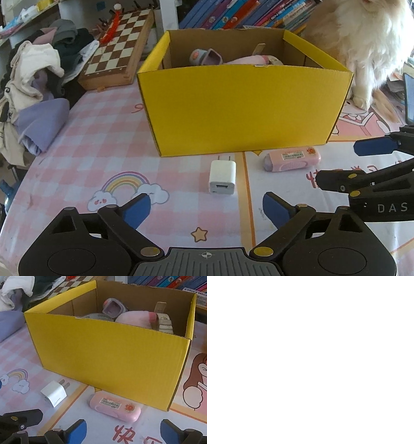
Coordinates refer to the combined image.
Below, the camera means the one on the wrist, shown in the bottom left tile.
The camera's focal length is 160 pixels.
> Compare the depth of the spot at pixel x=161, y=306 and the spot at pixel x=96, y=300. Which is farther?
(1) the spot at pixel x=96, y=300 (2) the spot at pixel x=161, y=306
(1) the spot at pixel x=96, y=300
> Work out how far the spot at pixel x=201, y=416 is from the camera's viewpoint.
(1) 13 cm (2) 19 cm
(2) 19 cm
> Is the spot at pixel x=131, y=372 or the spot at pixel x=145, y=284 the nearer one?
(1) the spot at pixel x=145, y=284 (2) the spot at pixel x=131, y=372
(2) the spot at pixel x=131, y=372
